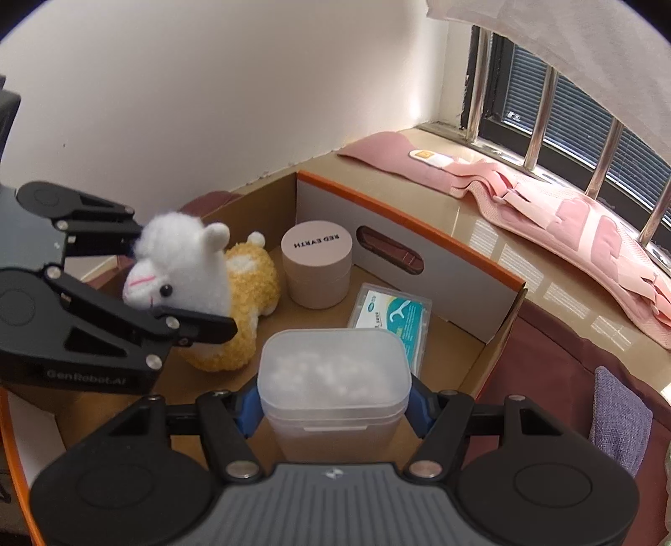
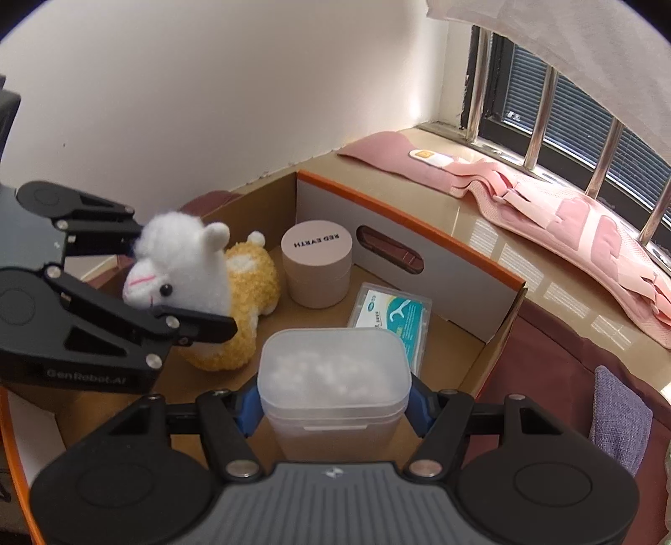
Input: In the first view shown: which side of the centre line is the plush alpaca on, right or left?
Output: Left
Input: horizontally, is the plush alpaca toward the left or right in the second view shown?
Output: Left
